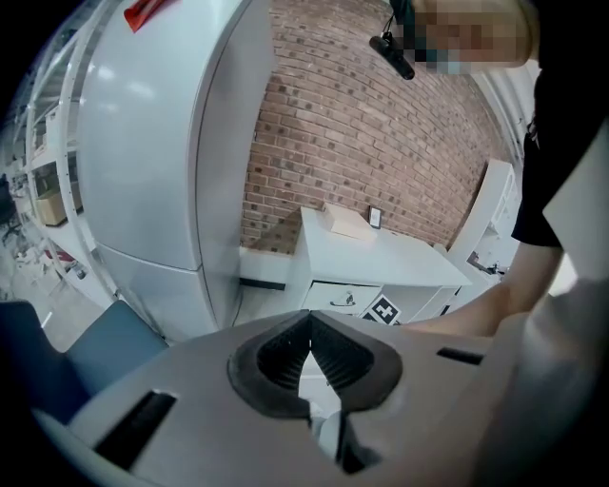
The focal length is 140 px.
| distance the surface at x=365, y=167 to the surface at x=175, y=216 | 36.6 inches |
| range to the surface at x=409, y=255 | 28.5 inches |
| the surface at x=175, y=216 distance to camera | 9.8 inches |
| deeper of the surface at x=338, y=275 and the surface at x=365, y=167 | the surface at x=365, y=167 |
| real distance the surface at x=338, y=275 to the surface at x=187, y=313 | 22.9 inches |
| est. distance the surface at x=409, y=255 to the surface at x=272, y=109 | 42.7 inches |
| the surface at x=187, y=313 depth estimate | 17.1 inches |
